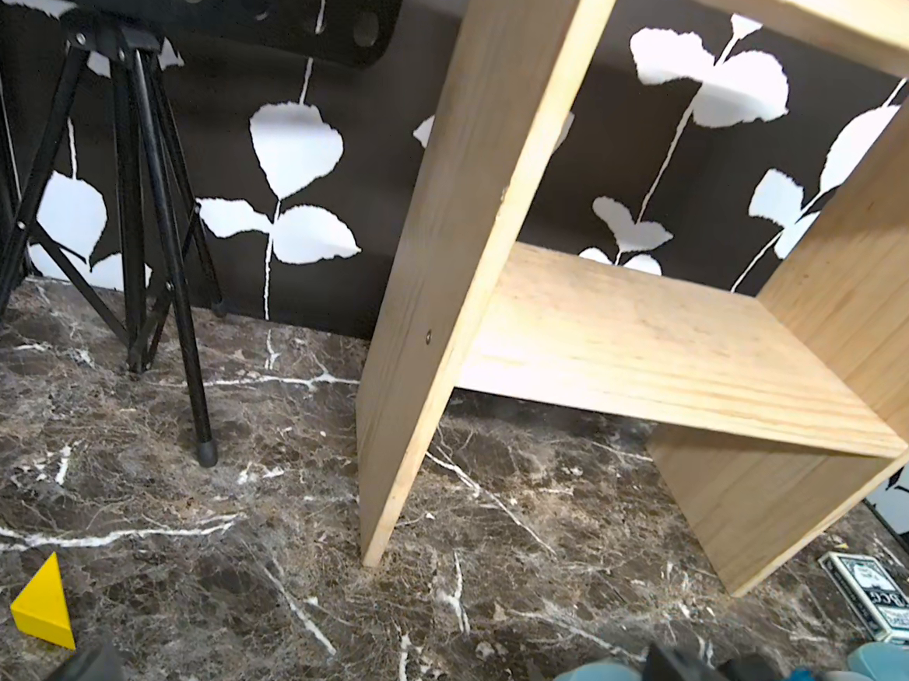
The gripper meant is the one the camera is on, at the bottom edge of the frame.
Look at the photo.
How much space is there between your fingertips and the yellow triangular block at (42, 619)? 337 millimetres.
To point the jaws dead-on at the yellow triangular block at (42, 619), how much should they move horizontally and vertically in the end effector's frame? Left by 220 millimetres; down by 190 millimetres.
